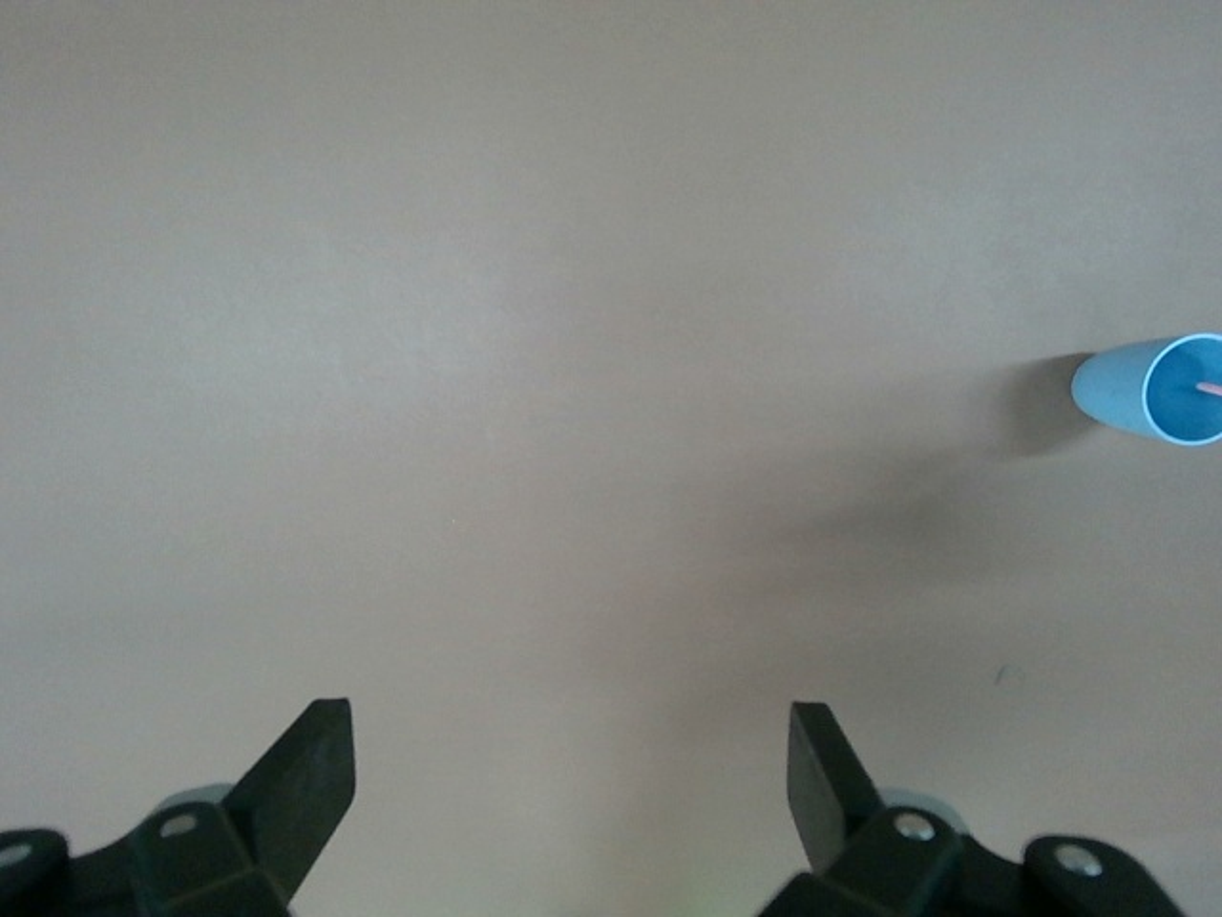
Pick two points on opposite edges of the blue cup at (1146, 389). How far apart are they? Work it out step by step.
Real size ≈ 6.7 cm
Edge pixels: (1146, 342), (1146, 434)
Size in the image = 434 - 342 = 92 px
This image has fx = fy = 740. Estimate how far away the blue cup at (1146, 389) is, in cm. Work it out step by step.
Distance = focal length × real size / size in the image = 740 × 6.7 / 92 = 53.9 cm
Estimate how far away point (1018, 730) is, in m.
0.65
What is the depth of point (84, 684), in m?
0.65
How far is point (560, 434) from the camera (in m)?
0.62
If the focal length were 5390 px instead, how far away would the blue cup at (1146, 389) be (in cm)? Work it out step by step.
Distance = focal length × real size / size in the image = 5390 × 6.7 / 92 = 392.5 cm
